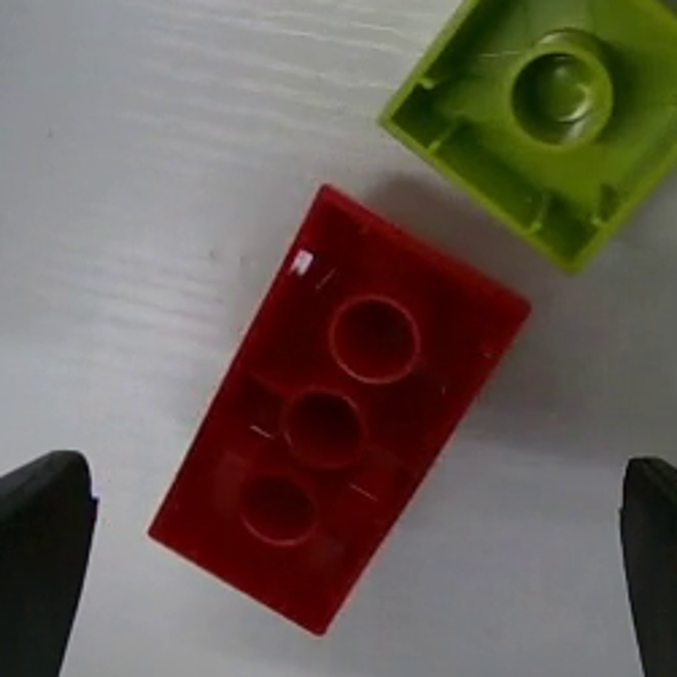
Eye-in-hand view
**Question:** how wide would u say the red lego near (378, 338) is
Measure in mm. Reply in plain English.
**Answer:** Roughly 31 millimetres.

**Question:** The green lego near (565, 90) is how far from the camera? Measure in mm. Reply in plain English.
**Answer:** Around 130 millimetres.

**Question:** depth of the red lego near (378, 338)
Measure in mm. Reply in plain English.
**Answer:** 147 millimetres or so.

